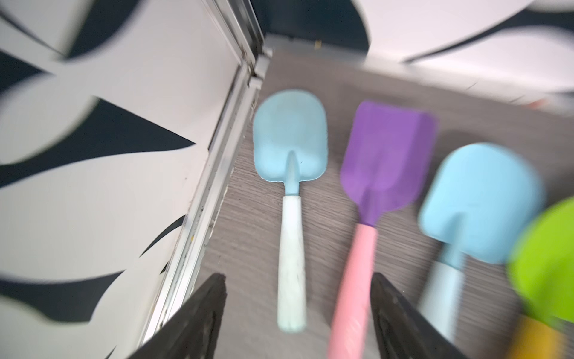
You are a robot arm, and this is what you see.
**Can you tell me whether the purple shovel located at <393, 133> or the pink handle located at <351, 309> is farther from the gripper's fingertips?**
The purple shovel.

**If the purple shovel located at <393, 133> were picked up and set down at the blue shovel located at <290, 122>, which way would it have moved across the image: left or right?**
Left.

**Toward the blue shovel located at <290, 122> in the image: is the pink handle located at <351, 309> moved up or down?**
Up.

